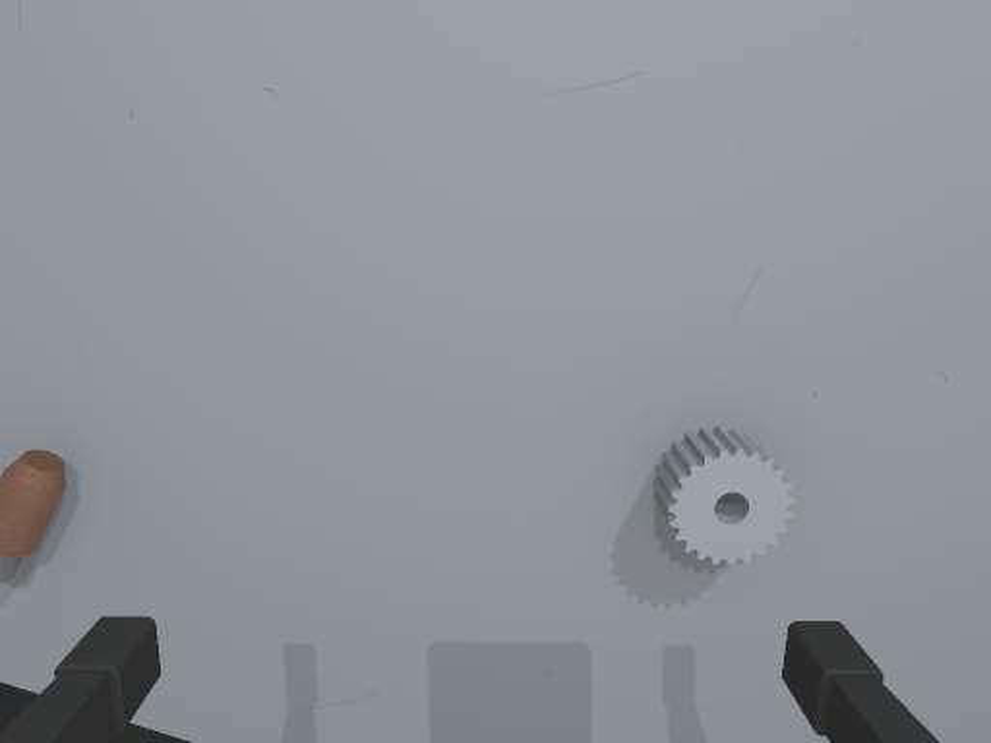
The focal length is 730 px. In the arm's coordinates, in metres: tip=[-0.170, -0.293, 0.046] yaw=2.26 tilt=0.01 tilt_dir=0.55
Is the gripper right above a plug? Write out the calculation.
Plug: pixel (28, 505)
Where the gripper would land: (478, 443)
Gap right in the image ≈ -0.130 m
Gap up in the image ≈ -0.015 m
Image right, in the arm's axes = (cos(yaw), sin(yaw)) = (cos(2.26), sin(2.26)) = (-0.636, 0.772)
Image up, in the arm's axes = (-sin(yaw), cos(yaw)) = (-0.772, -0.636)
Move = gap right × image right + gap up × image up = -0.130 × (-0.636, 0.772) + (-0.015) × (-0.772, -0.636) = (0.094, -0.091) m
New position = tip + move = (-0.170, -0.293) + (0.094, -0.091) = (-0.076, -0.384) m
Length of the move = √(0.094² + (-0.091)²) = 0.131 m
Lined up (within 0.02 m)? 0.131 ≥ 0.02, so no
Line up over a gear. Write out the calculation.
Gear: pixel (711, 476)
Where the gripper would land: (478, 443)
Gap right in the image ≈ 0.067 m
Gap up in the image ≈ -0.001 m
Image right, in the arm's axes = (cos(yaw), sin(yaw)) = (cos(2.26), sin(2.26)) = (-0.636, 0.772)
Image up, in the arm's axes = (-sin(yaw), cos(yaw)) = (-0.772, -0.636)
Move = gap right × image right + gap up × image up = 0.067 × (-0.636, 0.772) + (-0.001) × (-0.772, -0.636) = (-0.042, 0.052) m
New position = tip + move = (-0.170, -0.293) + (-0.042, 0.052) = (-0.212, -0.241) m
Length of the move = √((-0.042)² + 0.052²) = 0.067 m
Already lined up (within 0.02 m)? 0.067 ≥ 0.02, so no
